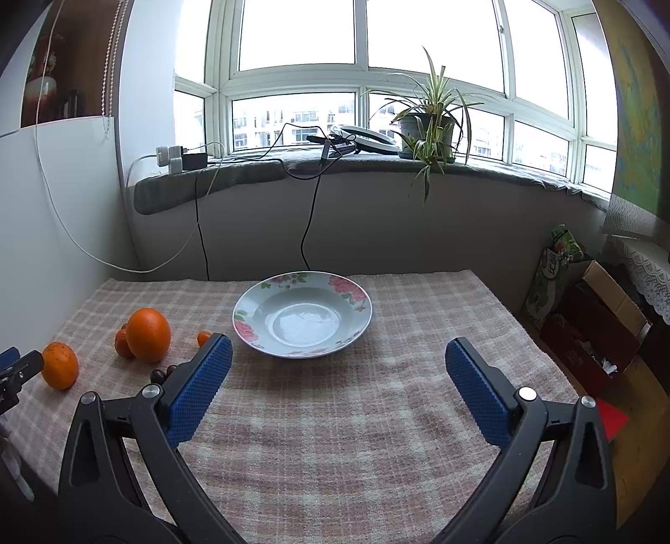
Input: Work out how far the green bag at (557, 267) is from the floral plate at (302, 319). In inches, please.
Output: 28.0 inches
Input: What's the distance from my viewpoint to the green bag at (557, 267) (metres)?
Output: 0.542 metres
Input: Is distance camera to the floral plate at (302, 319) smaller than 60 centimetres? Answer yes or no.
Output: yes
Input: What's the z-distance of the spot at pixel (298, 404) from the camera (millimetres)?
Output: 226 millimetres
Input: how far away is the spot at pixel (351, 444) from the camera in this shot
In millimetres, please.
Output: 185 millimetres
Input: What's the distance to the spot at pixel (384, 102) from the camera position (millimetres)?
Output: 1095 millimetres
